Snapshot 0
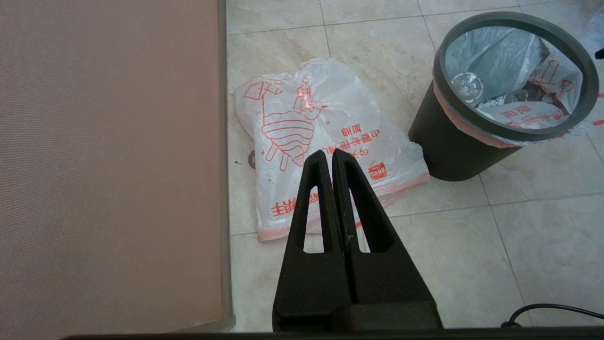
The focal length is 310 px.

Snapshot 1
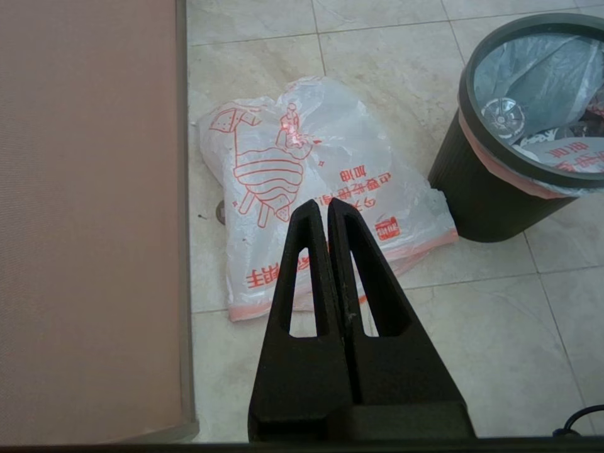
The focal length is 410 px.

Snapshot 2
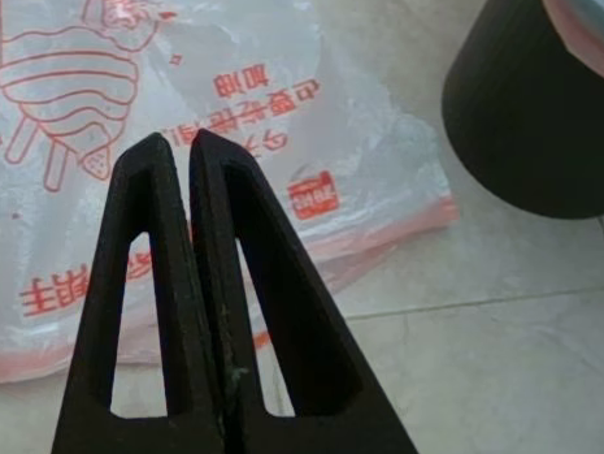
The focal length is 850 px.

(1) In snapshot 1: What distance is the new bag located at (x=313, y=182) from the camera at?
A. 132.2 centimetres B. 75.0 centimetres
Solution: B
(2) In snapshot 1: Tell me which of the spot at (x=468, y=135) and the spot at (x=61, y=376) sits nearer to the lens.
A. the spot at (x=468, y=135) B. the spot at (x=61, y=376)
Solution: B
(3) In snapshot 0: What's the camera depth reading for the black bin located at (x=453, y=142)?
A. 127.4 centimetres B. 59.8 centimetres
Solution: B
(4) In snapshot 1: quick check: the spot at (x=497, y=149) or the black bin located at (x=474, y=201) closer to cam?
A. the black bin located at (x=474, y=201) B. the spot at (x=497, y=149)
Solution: B
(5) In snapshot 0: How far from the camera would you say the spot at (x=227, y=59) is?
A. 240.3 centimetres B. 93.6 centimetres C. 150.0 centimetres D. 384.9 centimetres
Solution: B
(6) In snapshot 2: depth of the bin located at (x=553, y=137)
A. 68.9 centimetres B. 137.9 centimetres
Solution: A
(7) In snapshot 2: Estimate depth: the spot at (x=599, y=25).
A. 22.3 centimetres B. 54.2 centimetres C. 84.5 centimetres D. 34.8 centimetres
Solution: B
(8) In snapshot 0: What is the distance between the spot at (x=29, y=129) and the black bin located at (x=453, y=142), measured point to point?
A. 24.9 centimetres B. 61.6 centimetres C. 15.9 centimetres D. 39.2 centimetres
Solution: B
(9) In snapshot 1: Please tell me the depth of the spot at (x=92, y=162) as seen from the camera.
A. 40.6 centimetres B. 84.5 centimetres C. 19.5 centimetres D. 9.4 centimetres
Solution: A
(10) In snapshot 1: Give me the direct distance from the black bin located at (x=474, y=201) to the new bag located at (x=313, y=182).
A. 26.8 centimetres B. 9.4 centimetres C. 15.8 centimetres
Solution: A
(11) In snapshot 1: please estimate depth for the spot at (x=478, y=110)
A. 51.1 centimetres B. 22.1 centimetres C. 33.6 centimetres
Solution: A
